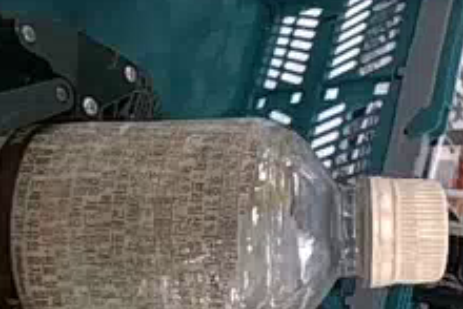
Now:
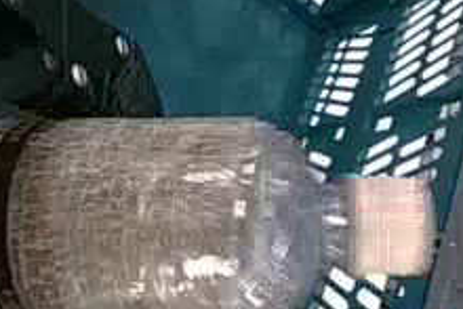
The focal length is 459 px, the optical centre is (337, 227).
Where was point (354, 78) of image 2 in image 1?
[305, 53]
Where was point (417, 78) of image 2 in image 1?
[357, 61]
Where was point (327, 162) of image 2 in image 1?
[287, 120]
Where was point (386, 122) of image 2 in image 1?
[333, 93]
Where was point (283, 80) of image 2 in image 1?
[241, 48]
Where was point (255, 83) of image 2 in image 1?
[220, 50]
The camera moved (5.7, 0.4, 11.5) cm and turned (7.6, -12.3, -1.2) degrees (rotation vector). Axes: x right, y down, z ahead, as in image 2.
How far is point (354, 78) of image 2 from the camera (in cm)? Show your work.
In image 1: (305, 53)
Lens distortion: small
Corrected for the turn = (305, 53) rotated by (-7.6, 12.3, 1.2) degrees = (406, 119)
Shift in x = 406 - 354 = 52 px
Pixels from centre = 406 - 337 = 69 px
Depth = (focal length * move right - pixels from centre * move ahead) / shift = (459 * 5.7 - 69 * 11.5) / 52 = (2616.3 - 793.5) / 52 = 1822.8 / 52 = 35.1 cm
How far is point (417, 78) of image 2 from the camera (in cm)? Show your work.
In image 1: (357, 61)
Lens distortion: small
Corrected for the turn = (357, 61) rotated by (-7.6, 12.3, 1.2) degrees = (458, 124)
Shift in y = 124 - 78 = 46 px
Pixels from centre = 124 - 227 = -103 px
Depth = (focal length * move down - pixels from centre * move ahead) / shift = (459 * 0.4 - (-103) * 11.5) / 46 = (183.6 - (-1184.5)) / 46 = 1368.1 / 46 = 29.7 cm
